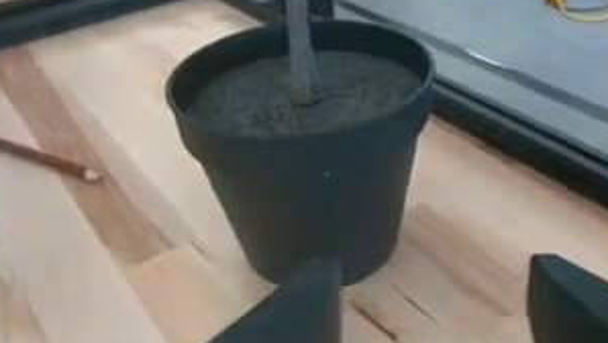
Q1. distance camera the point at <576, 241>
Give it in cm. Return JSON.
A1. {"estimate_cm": 33.1}

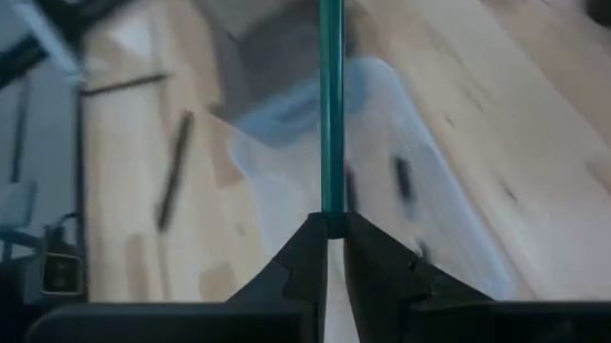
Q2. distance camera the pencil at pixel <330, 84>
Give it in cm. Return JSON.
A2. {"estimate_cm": 9.9}

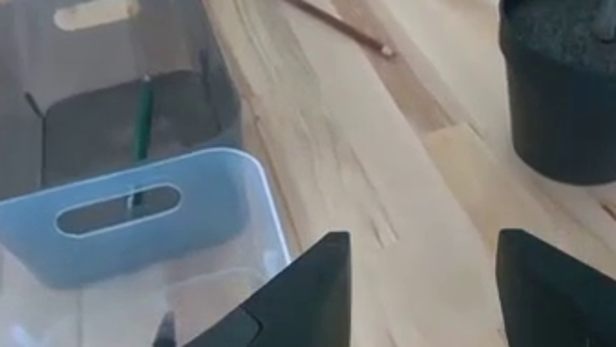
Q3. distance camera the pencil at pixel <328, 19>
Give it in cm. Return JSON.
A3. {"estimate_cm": 50.9}

